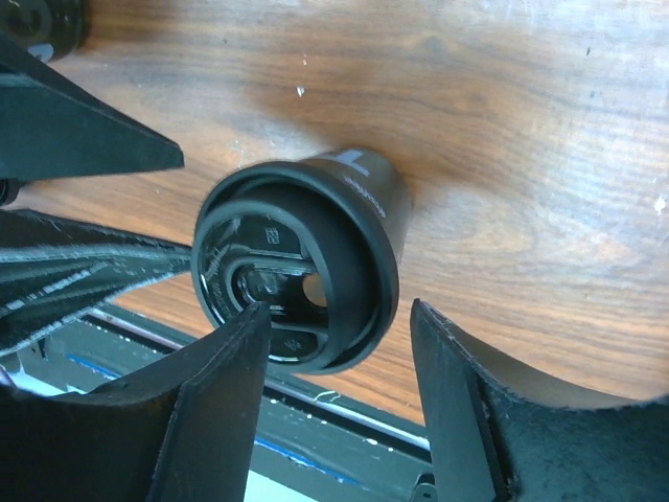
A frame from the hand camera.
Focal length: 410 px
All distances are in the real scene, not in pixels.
Between the point at (435, 421) and the point at (340, 52), the distance is 181 mm.
Weighing the point at (435, 421) against the point at (428, 306) for camera distance, the nearer is the point at (435, 421).
Taking depth into account, the point at (428, 306) and the point at (324, 303) are 36 mm apart.
When the point at (245, 108) and the point at (491, 154) are compared by distance to the camera, the closer is the point at (491, 154).
The depth of the point at (324, 303) is 146 mm.
Of the pair the point at (340, 52) and the point at (49, 336), the one farther out is the point at (49, 336).
